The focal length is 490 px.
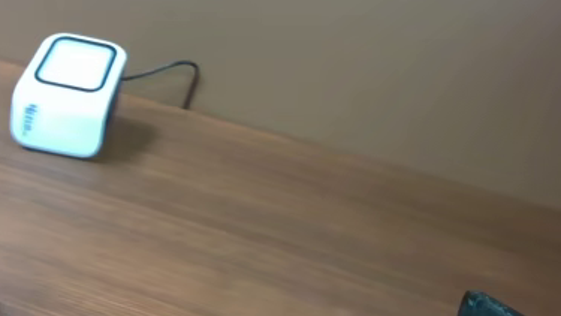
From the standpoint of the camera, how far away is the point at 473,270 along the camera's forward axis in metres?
0.475

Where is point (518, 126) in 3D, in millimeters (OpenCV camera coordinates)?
(276, -38, 603)

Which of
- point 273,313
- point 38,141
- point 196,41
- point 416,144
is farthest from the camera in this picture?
point 416,144

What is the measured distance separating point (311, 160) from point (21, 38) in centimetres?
41.1

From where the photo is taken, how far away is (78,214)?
0.386m

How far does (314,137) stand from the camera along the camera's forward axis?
630 millimetres

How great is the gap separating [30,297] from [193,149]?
26.0 centimetres

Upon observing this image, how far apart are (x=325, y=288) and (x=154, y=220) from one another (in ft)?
0.493

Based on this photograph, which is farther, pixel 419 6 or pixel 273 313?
pixel 419 6

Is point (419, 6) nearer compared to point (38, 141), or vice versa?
point (38, 141)

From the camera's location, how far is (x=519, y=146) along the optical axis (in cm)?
61.3

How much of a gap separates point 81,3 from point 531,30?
520 millimetres

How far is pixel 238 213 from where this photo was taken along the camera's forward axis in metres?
0.450

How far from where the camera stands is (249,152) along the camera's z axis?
56.4 centimetres

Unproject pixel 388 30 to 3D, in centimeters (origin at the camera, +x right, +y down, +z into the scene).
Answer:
(12.0, -14.5, 56.1)

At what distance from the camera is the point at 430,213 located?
548mm

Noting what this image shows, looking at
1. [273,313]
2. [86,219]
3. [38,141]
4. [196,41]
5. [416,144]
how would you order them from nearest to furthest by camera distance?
[273,313], [86,219], [38,141], [196,41], [416,144]

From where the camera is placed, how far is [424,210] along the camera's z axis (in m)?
0.551

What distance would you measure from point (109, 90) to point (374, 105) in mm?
315

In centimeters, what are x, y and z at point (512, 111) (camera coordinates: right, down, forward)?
(26.6, -5.5, 59.5)

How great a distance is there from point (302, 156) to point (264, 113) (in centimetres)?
8.0

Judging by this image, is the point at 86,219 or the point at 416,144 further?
the point at 416,144

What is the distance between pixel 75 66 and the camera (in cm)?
46.7
